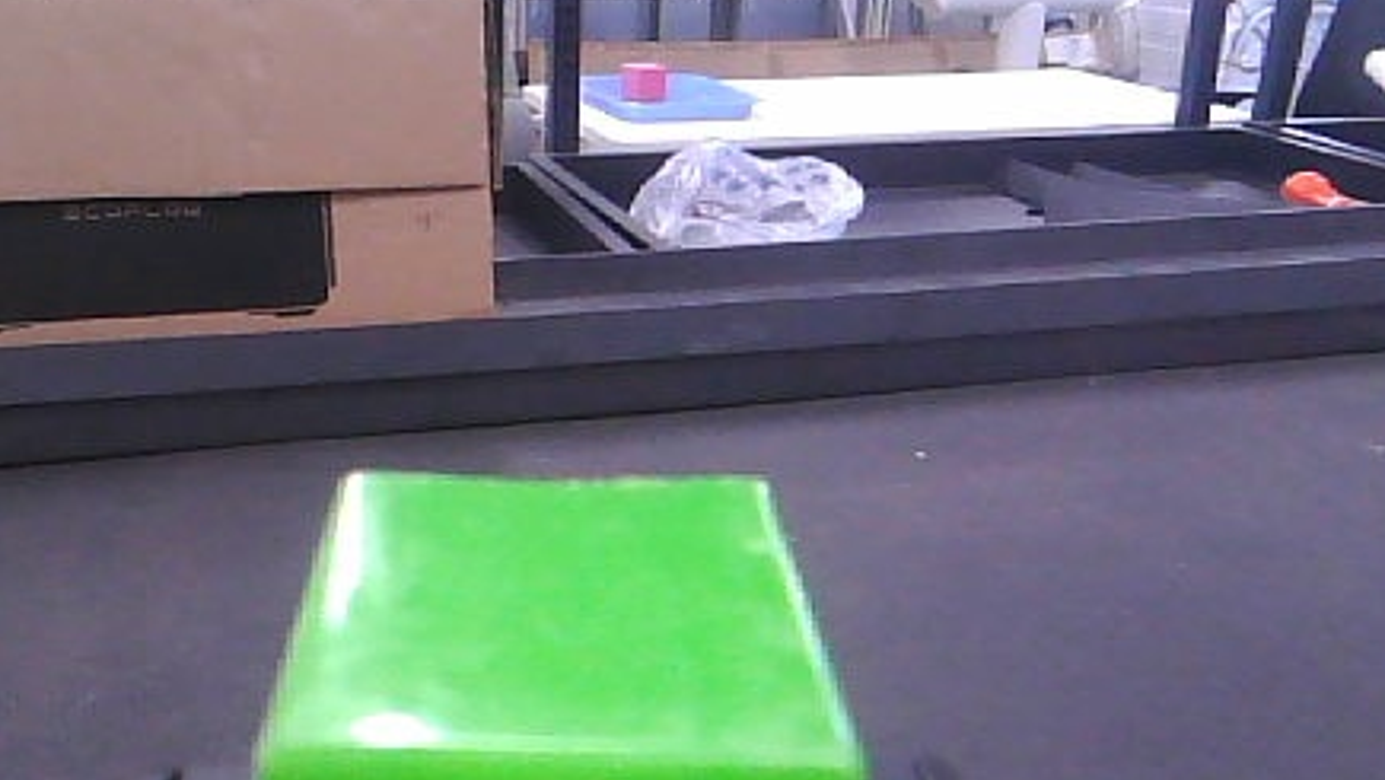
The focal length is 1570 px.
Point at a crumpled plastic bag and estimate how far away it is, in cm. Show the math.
Position in the image: (746, 198)
Edges: (634, 199), (859, 186)
Size in the image = sqrt((859 - 634)^2 + (199 - 186)^2) = 225 px
Actual size ≈ 26.4 cm
Depth = focal length * actual size / size in the image = 1570 * 26.4 / 225 = 184.2 cm
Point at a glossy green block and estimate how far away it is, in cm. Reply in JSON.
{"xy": [555, 644], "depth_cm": 9.7}
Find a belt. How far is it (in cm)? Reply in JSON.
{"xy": [1195, 555], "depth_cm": 85.9}
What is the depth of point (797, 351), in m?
1.070
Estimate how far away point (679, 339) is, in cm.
103.5
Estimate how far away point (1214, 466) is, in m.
0.979
